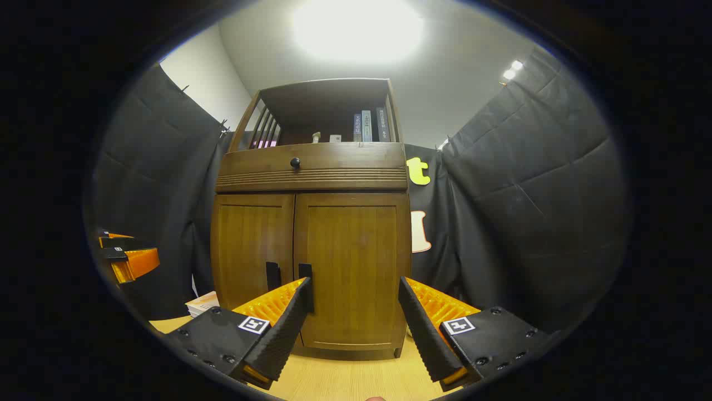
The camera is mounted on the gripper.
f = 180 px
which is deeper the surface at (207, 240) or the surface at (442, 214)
surface at (442, 214)
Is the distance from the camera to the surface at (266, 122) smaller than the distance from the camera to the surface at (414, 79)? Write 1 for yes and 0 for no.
1
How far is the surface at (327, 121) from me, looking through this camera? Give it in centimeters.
78.8
